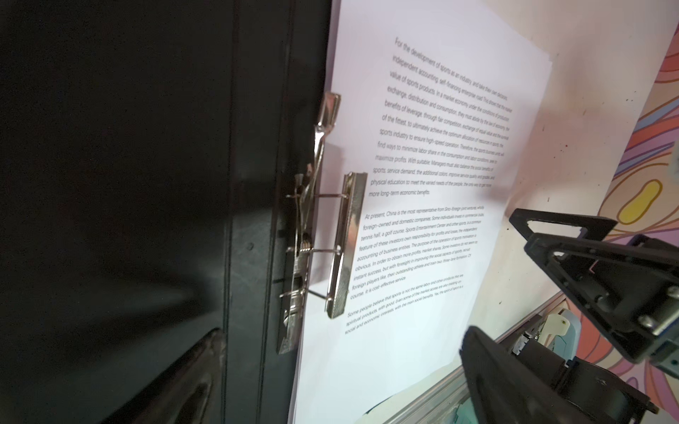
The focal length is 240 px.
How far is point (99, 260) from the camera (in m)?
0.082
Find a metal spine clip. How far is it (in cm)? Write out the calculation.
Position in the image: (305, 196)
Endpoints: (295, 221), (357, 232)
Size in the image = sqrt((357 - 295)**2 + (232 - 221)**2) = 63 px
True size ~ 3.0 cm
Depth = focal length * true size / size in the image = 240 * 3.0 / 63 = 11.4 cm
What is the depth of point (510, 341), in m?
0.399
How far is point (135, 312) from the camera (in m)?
0.092
